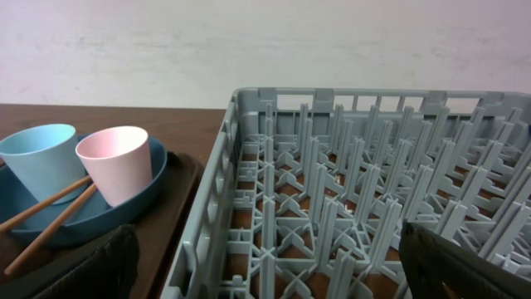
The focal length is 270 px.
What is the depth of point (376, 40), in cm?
52.3
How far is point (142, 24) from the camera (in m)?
0.533
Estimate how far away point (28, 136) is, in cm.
33.0
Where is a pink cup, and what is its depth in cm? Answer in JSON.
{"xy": [119, 142], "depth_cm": 33.4}
